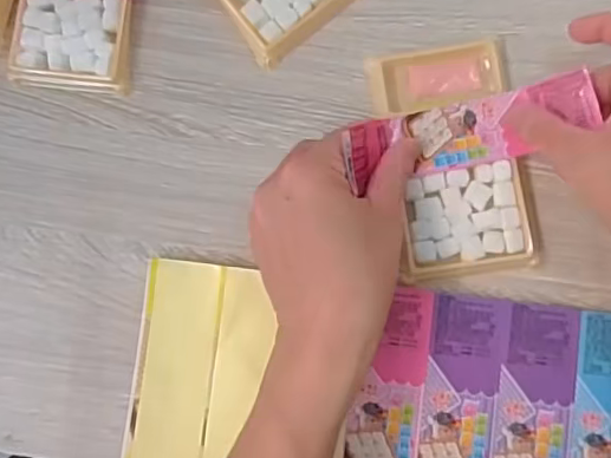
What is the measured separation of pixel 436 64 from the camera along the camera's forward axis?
38.3 cm

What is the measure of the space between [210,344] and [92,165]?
13.2 centimetres

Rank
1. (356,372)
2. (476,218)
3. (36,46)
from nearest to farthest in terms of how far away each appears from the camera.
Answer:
1. (356,372)
2. (476,218)
3. (36,46)

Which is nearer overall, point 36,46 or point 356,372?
point 356,372

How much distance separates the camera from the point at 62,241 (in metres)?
0.40

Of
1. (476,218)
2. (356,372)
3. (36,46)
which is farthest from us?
(36,46)

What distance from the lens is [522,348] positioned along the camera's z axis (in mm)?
365

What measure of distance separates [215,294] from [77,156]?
0.408 feet

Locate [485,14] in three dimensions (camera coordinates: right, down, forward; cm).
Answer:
(10.8, -12.9, 38.3)

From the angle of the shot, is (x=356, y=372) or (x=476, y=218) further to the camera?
(x=476, y=218)

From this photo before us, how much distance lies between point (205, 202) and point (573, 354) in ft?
0.74

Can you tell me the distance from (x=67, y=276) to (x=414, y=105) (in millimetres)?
231

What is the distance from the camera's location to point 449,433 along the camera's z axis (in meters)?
0.37

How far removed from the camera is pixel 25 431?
1.305 ft

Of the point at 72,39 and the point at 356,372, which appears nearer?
the point at 356,372

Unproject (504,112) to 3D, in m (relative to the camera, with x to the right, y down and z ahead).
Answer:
(0.112, -0.066, 0.364)

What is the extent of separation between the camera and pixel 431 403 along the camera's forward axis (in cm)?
36.9

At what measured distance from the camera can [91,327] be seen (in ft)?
1.32

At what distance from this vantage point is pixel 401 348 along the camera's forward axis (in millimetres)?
372

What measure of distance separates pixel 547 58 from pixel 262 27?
6.64 inches

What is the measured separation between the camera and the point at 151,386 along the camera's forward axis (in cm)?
38.7

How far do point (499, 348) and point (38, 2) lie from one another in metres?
0.34

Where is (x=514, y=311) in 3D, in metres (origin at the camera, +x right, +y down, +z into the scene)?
(0.116, 0.045, 0.366)
